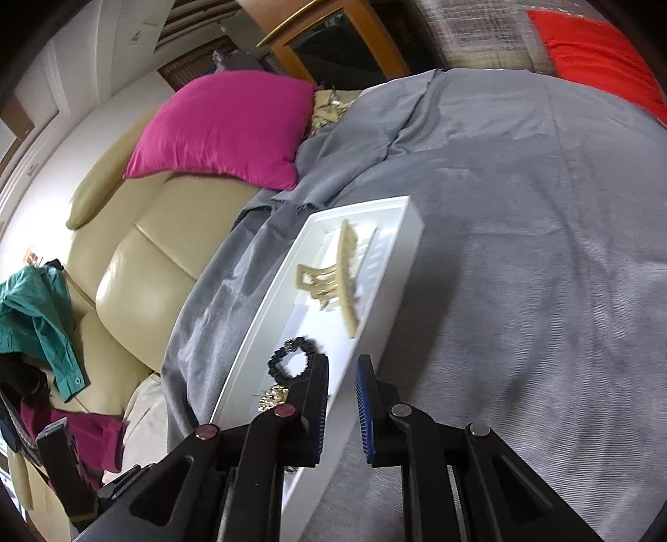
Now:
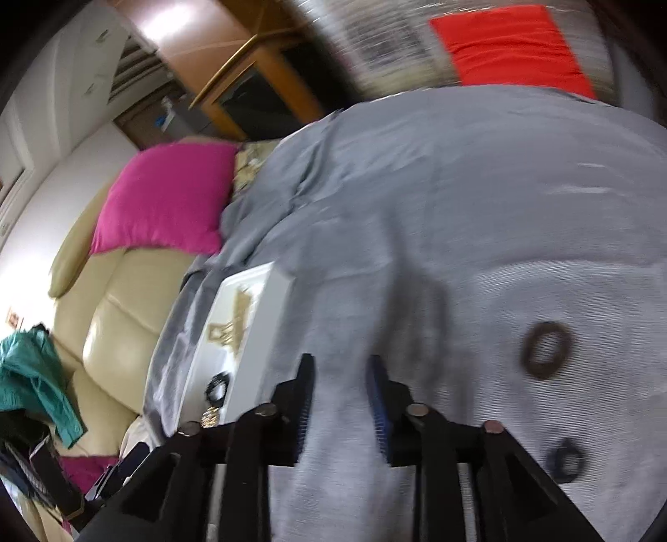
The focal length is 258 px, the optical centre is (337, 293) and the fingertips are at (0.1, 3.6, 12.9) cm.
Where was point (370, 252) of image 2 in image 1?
[524, 213]
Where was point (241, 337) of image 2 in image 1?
[348, 288]
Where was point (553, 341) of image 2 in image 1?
out of view
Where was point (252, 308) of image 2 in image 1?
[360, 252]
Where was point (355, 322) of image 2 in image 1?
[524, 290]
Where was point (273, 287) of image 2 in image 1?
[408, 227]
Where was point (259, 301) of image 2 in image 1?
[391, 241]
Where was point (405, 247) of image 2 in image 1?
[564, 217]
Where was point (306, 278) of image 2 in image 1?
[440, 227]
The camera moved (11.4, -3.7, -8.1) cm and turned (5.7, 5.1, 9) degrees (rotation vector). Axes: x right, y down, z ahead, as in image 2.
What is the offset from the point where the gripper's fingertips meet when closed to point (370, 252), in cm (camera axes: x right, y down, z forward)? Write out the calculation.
Same point in image 1: (524, 213)
Lens distortion: too large to triangulate
Estimated depth ~ 30.1 cm
Right of the camera ~ 3.9 cm
Down from the camera ~ -5.0 cm
Offset = (right, down, depth) - fingertips = (3.9, -5.0, 30.1) - (0.1, 3.6, 12.9) = (3.8, -8.6, 17.2) cm
Between the fingers? no
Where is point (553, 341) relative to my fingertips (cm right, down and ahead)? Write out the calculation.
Same point in image 1: out of view, so can't triangulate
Estimated depth ~ 14.2 cm
Right of the camera ~ 16.5 cm
Down from the camera ~ 3.6 cm
Offset = (right, down, depth) - fingertips = (16.5, 3.6, 14.2) - (0.1, 3.6, 12.9) = (16.4, 0.0, 1.3) cm
Between the fingers? no
